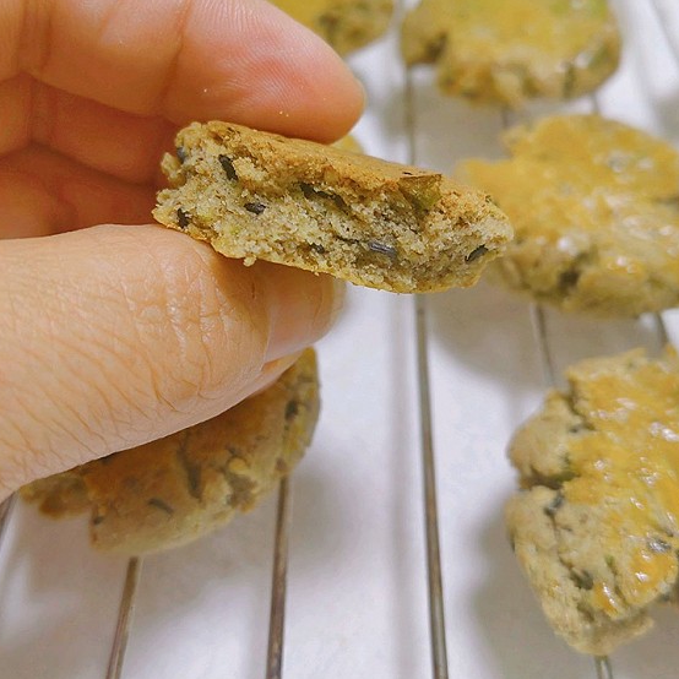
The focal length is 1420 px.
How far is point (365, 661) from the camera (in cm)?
21.8
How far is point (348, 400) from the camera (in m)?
0.249
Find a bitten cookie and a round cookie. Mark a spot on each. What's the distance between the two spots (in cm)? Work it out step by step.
Bitten cookie: pixel (327, 208), depth ≈ 19.2 cm
Round cookie: pixel (189, 471), depth ≈ 21.9 cm
Offset across the image ≈ 4.5 cm
Depth offset = 21.9 - 19.2 = 2.7 cm
Distance = √(offset across the image² + depth offset²) = √(4.5² + 2.7²) = 5.2 cm
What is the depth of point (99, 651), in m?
0.219
